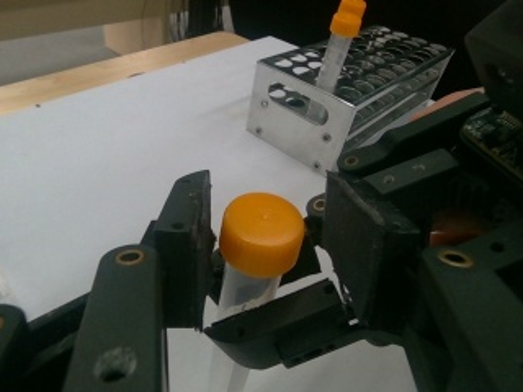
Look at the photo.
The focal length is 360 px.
From the image, the width of the orange screw cap is estimated at 0.8 in.
